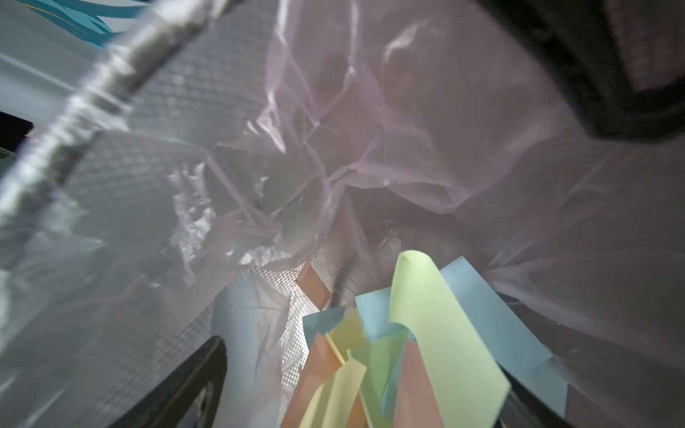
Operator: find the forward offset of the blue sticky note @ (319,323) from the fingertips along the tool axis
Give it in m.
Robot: Roughly 0.076 meters.
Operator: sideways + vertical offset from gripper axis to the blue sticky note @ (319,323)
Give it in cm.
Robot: 1.5 centimeters left / 7.9 centimeters down.
